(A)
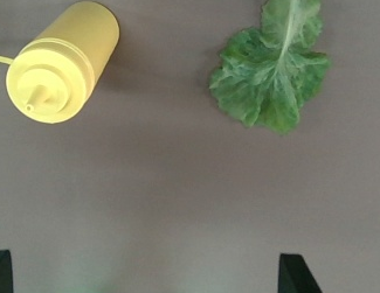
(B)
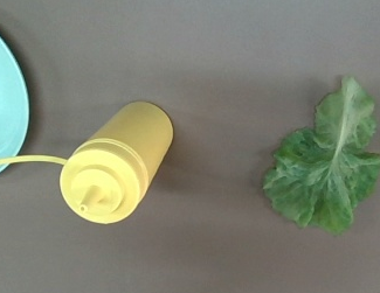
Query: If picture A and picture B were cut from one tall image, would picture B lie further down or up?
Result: up
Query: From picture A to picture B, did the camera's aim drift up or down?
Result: up
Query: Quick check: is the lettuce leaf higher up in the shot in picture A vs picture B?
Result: yes
